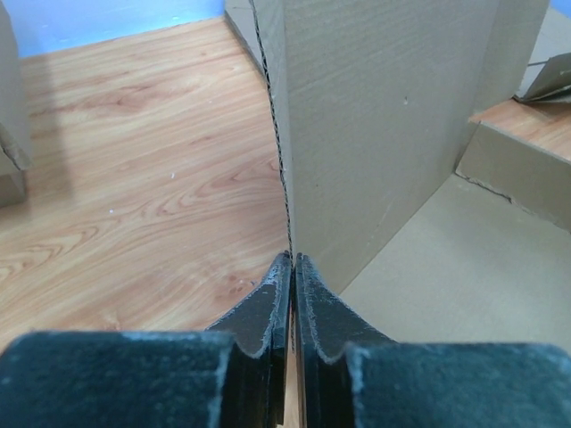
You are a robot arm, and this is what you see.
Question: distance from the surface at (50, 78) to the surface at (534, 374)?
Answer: Approximately 21.9 inches.

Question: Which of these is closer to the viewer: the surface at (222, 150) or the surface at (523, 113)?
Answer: The surface at (222, 150) is nearer.

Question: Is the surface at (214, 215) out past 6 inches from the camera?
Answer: Yes.

